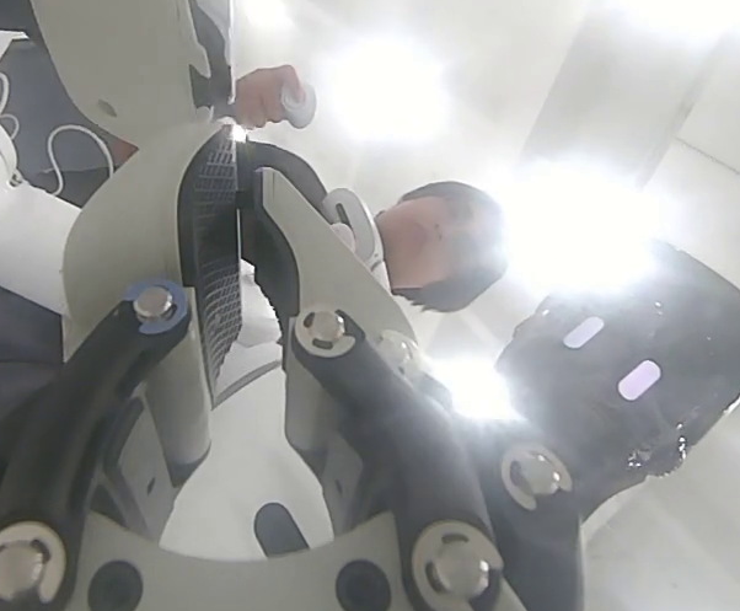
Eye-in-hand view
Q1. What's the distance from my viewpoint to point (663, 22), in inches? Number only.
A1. 186.5

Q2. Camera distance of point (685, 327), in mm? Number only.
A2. 524

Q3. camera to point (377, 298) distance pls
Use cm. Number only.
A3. 10.3

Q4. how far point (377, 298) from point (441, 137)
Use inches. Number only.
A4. 258.3

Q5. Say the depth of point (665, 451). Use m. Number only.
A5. 0.519

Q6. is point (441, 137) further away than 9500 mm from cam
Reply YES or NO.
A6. NO

